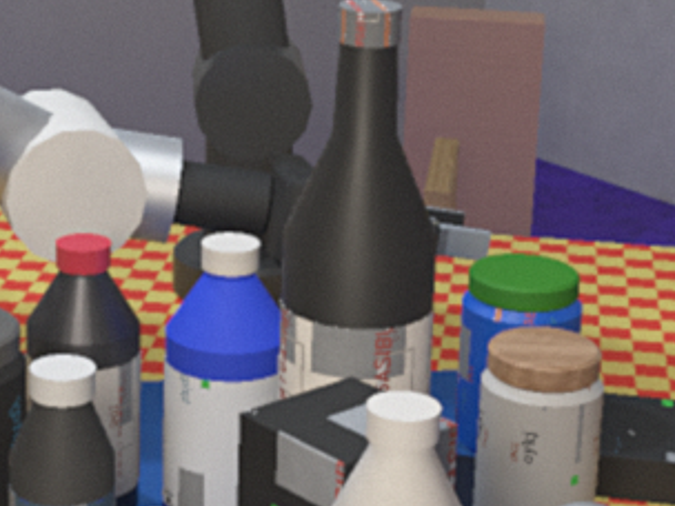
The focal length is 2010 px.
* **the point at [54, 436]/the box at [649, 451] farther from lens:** The box at [649, 451].
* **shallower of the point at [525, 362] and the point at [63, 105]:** The point at [525, 362].
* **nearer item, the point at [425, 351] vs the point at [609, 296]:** The point at [425, 351].
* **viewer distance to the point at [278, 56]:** 134.0 centimeters.
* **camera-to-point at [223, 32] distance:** 134.8 centimeters.
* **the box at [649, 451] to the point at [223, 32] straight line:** 41.1 centimeters.
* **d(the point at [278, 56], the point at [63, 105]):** 17.5 centimeters.
